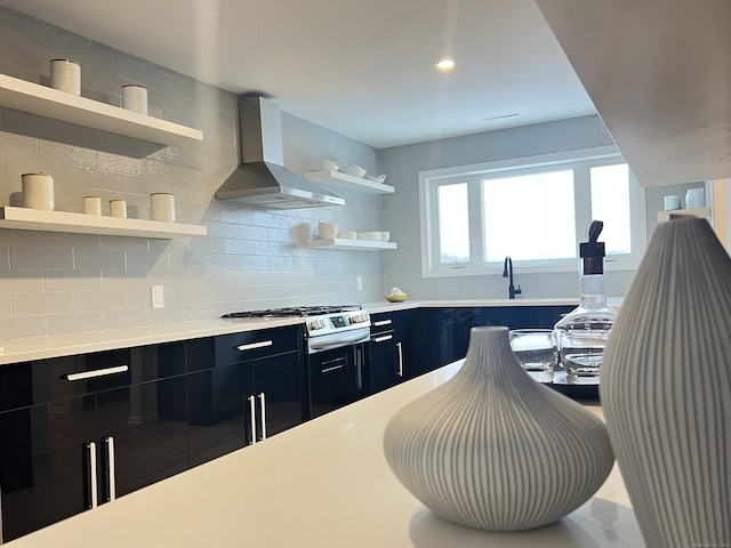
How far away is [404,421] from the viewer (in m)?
0.63

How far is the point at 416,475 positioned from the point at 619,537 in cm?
21

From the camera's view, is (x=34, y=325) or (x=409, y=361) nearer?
(x=34, y=325)

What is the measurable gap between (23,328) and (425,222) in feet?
12.1

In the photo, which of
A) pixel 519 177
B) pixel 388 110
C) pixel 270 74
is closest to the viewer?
pixel 270 74

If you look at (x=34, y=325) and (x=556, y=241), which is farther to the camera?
(x=556, y=241)

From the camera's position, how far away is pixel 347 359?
3.90 metres

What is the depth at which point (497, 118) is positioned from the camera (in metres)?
4.79

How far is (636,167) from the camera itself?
1560 mm

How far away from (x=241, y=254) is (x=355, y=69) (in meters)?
1.40

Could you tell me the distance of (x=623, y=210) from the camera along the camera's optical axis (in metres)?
4.80

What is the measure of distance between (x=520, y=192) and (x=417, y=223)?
98 centimetres

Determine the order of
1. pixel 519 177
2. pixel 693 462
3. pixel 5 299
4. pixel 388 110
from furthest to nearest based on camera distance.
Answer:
pixel 519 177 → pixel 388 110 → pixel 5 299 → pixel 693 462

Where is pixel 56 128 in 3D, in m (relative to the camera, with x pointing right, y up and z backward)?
(-1.45, 0.68, -2.77)

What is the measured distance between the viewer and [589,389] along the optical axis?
1172 mm

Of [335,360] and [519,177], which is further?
[519,177]

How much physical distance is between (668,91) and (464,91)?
11.1 ft

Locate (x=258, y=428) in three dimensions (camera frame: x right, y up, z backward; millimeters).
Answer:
(-558, -809, -3074)

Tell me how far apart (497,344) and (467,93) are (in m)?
3.76

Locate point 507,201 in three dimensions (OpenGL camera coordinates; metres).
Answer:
(1.29, 0.66, -5.33)

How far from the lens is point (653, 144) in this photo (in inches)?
49.9

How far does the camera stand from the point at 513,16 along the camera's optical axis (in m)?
2.94

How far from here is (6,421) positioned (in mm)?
1952
